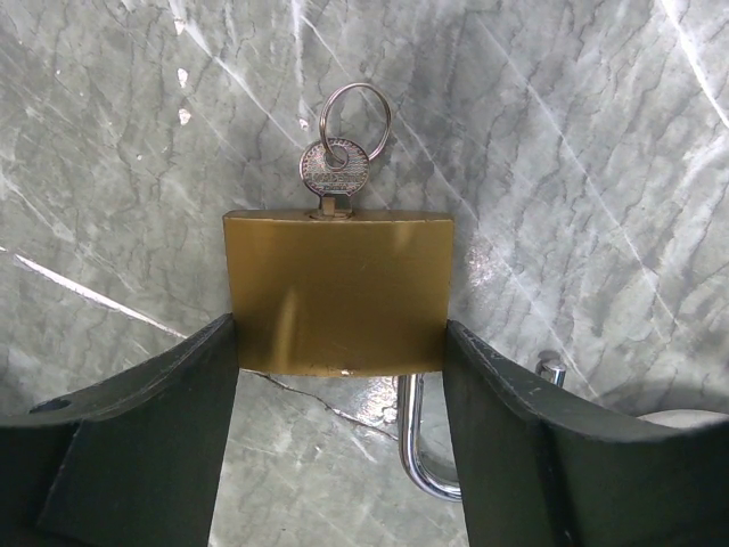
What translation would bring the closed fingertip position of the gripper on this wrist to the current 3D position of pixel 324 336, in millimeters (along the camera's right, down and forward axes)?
(-6, 0, -15)

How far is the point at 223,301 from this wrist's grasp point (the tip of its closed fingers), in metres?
0.042

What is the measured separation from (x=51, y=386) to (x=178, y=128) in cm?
10.9

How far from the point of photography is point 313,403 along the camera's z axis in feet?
0.537

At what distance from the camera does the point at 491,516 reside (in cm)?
8.9

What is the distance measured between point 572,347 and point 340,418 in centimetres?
8.7

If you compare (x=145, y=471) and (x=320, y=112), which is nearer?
(x=145, y=471)

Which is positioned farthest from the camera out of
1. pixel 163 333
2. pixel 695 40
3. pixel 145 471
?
pixel 163 333

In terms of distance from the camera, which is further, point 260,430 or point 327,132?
point 260,430

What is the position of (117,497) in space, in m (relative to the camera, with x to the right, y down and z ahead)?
(-0.039, 0.035, 0.070)

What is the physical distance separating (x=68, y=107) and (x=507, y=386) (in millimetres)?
144

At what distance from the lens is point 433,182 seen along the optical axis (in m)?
0.137

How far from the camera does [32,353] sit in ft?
0.524

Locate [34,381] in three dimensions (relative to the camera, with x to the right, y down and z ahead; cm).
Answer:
(-12.2, 3.9, 16.4)

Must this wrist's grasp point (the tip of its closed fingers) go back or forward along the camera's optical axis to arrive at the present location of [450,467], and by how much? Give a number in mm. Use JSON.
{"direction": "forward", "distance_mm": 23}

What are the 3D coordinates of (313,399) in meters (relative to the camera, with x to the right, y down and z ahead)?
(-0.018, 0.045, 0.163)

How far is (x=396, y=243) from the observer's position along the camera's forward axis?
126 millimetres

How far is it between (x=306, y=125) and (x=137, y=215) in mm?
62

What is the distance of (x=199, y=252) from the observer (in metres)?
0.146

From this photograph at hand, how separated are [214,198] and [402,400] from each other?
9.5cm

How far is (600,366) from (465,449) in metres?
0.074

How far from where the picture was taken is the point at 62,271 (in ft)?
0.489

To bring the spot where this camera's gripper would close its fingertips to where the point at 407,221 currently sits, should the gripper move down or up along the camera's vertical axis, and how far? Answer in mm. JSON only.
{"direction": "up", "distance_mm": 33}

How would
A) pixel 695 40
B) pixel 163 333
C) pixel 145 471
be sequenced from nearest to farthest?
pixel 145 471
pixel 695 40
pixel 163 333

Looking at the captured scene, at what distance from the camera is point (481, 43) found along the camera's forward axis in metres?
0.124

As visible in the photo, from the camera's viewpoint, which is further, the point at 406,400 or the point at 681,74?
the point at 406,400

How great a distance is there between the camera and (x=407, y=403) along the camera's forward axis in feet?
0.528
